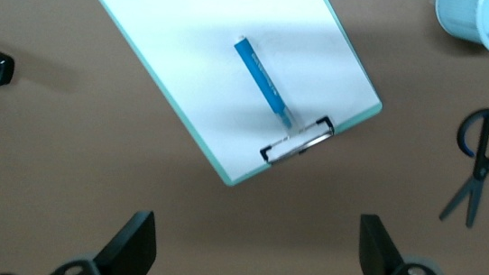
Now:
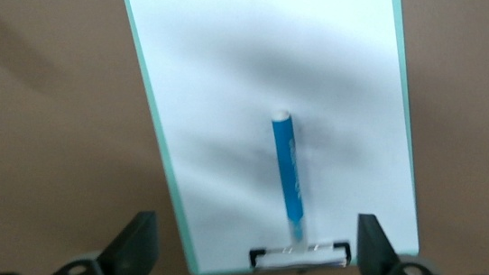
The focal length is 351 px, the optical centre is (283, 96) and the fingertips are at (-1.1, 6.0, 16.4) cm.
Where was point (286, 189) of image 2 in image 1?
[264, 91]
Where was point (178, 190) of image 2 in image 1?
[192, 125]
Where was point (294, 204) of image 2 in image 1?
[274, 100]
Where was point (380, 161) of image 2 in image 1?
[323, 47]
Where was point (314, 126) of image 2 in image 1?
[266, 39]
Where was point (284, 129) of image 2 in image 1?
[245, 48]
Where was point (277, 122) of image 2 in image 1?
[237, 44]
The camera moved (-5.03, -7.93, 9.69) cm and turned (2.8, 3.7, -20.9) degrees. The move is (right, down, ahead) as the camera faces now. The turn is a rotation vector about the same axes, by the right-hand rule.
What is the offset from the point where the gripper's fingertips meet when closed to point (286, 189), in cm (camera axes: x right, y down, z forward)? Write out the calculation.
Match in image 1: (264, 91)
Lens distortion: small
Corrected for the turn = (264, 91) rotated by (-2.8, -3.7, 20.9) degrees = (242, 97)
Disparity in y = 97 − 189 = -92 px
Pixels from centre = 97 − 96 = 1 px
Depth = (focal length × move down − pixels from centre × move ahead) / disparity = (351 × (-7.93) − 1 × 9.69) / (-92) = (-2783.43 − 9.69) / (-92) = -2793.12 / (-92) = 30.4 cm
Right of the camera = (x − centre x) × depth / focal length = (286 − 283) × 30.4 / 351 = 0.3 cm
Down from the camera = (y − centre y) × depth / focal length = (189 − 96) × 30.4 / 351 = 8.1 cm
From the fingertips = (right, down, depth) − fingertips = (0.3, 8.1, 30.4) − (-1.1, 6.0, 16.4) = (1.4, 2.1, 14.0) cm
Is that point where the fingertips would close? no
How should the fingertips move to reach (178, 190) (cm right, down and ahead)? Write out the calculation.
Match in image 1: (192, 125)
Lens distortion: small
Corrected for the turn = (192, 125) rotated by (-2.8, -3.7, 20.9) degrees = (160, 103)
Disparity in y = 103 − 190 = -87 px
Pixels from centre = 103 − 96 = 7 px
Depth = (focal length × move down − pixels from centre × move ahead) / disparity = (351 × (-7.93) − 7 × 9.69) / (-87) = (-2783.43 − 67.83) / (-87) = -2851.26 / (-87) = 32.8 cm
Right of the camera = (x − centre x) × depth / focal length = (178 − 283) × 32.8 / 351 = -9.8 cm
Down from the camera = (y − centre y) × depth / focal length = (190 − 96) × 32.8 / 351 = 8.8 cm
From the fingertips = (right, down, depth) − fingertips = (-9.8, 8.8, 32.8) − (-1.1, 6.0, 16.4) = (-8.7, 2.8, 16.4) cm
Is that point where the fingertips would close? no
